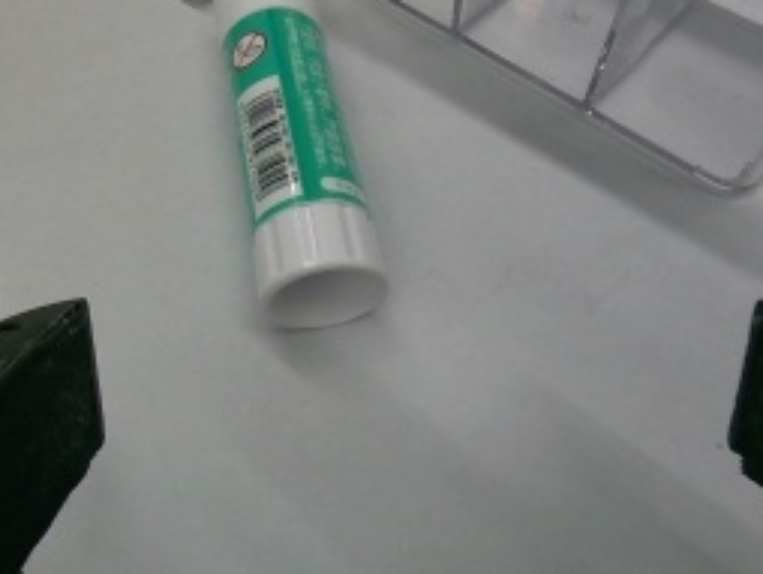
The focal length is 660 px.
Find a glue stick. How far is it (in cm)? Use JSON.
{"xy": [316, 253], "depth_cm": 12.0}
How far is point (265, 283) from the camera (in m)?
0.122
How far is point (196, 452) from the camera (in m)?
0.127
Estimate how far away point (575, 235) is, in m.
0.147
